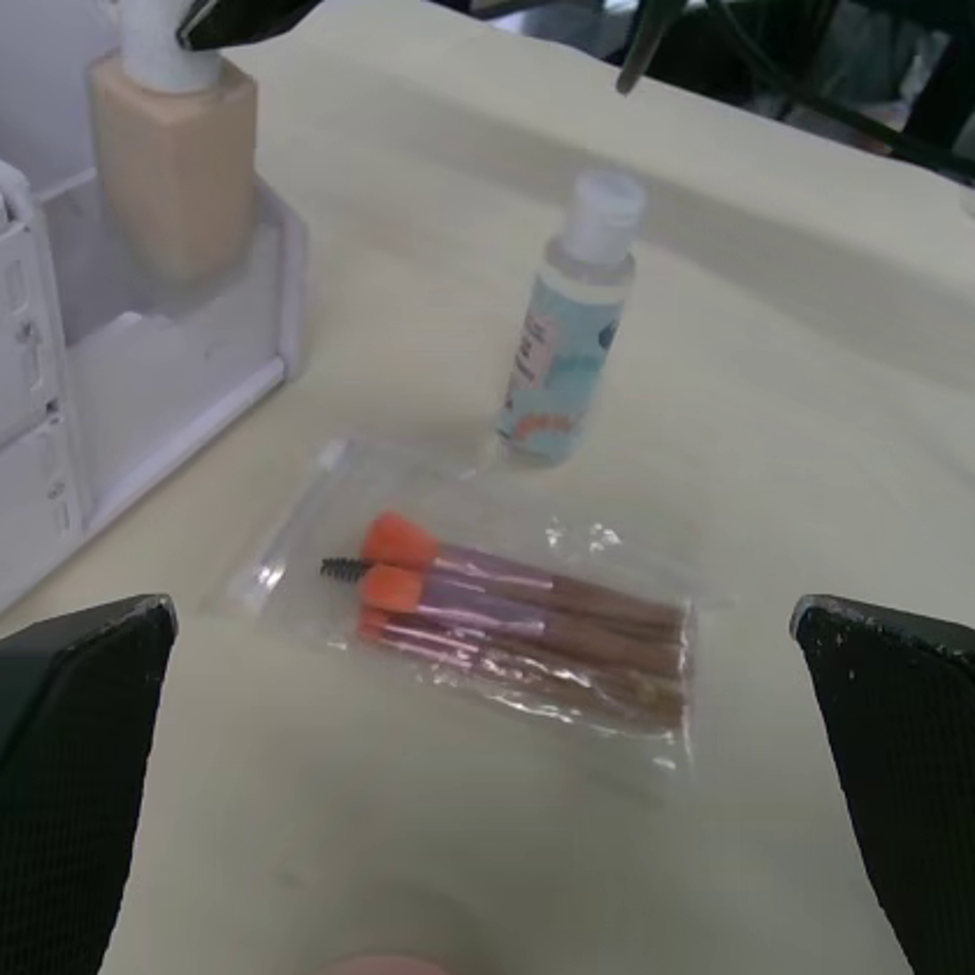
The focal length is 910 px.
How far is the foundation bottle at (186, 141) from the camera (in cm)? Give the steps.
True size ≈ 4.8 cm
Endpoints: (94, 141), (254, 141)
Size in pixels = 254 − 94 = 160 px
Distance from the camera = focal length × true size / size in pixels = 910 × 4.8 / 160 = 27.3 cm
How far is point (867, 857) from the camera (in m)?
0.086
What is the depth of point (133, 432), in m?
0.290
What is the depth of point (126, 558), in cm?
29.9
